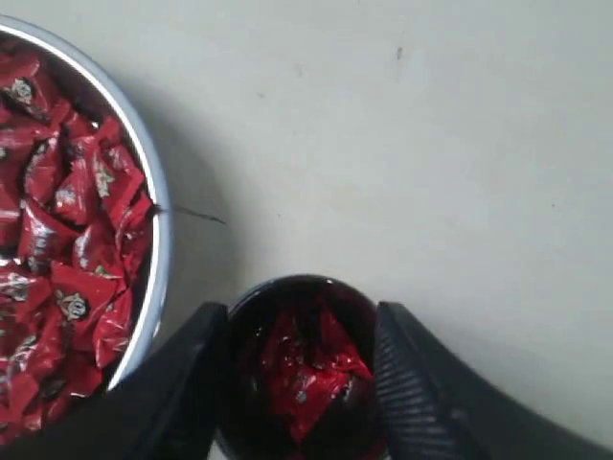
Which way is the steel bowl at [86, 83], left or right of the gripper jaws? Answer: Left.
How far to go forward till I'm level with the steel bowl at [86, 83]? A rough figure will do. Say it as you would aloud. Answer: One hundred twenty-nine millimetres.
